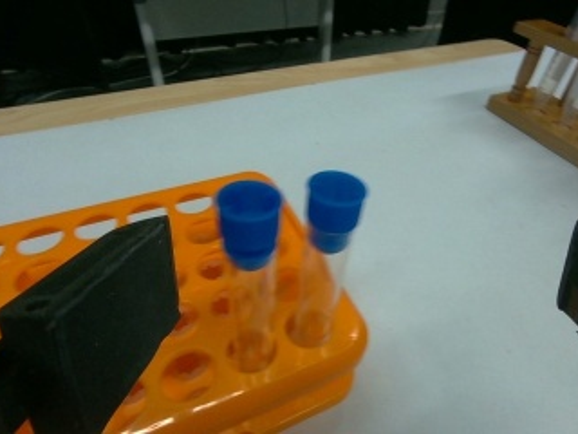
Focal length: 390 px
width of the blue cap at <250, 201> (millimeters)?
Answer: 14 millimetres.
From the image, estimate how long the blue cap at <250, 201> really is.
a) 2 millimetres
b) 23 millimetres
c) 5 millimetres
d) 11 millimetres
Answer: b
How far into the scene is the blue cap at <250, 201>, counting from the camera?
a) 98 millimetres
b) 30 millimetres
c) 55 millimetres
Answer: a
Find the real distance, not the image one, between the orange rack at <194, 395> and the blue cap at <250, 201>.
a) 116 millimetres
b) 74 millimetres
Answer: b
